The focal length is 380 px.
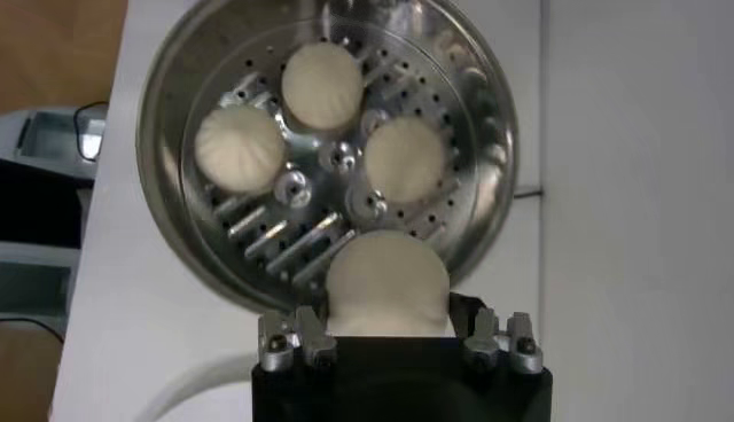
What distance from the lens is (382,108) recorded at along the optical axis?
367mm

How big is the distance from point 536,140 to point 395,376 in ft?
1.644

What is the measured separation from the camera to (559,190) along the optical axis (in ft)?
1.646

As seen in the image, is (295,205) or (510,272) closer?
(295,205)

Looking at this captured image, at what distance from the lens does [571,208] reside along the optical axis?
1.539 feet

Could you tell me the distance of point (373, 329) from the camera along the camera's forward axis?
0.680 feet

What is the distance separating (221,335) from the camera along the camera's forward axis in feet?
1.517

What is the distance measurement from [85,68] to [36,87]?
15.4 cm

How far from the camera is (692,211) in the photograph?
0.318 m

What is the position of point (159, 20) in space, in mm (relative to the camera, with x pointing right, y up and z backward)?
(-291, 265, -512)

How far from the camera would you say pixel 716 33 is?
1.054 feet

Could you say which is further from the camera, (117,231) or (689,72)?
(117,231)

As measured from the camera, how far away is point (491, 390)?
13.4cm

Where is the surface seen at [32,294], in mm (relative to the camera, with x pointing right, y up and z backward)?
(-809, -195, -890)

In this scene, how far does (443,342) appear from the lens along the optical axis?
0.164 meters

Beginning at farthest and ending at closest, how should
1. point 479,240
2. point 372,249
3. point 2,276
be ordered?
1. point 2,276
2. point 479,240
3. point 372,249

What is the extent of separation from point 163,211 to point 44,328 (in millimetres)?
925

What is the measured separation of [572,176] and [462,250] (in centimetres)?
25.8

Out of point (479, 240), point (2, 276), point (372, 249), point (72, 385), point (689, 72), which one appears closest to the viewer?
point (372, 249)

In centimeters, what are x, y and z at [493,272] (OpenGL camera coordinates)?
(16.5, -8.0, -50.6)

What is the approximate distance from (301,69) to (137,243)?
0.317 meters

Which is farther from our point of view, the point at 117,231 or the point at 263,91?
the point at 117,231

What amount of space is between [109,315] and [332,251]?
0.313m
